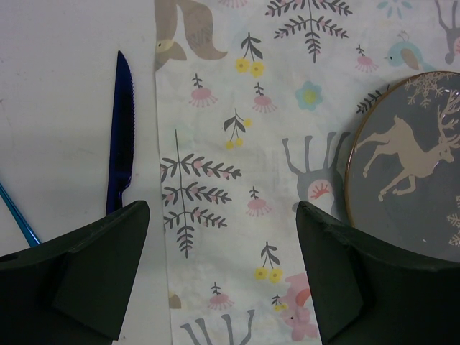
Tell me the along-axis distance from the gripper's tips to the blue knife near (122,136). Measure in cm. 10.0 centimeters.
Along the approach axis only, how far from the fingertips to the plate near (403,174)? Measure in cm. 10.0 centimeters.
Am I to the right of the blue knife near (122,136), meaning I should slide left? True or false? True.
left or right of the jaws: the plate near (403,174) Right.
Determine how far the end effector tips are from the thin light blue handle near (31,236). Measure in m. 0.193 meters.
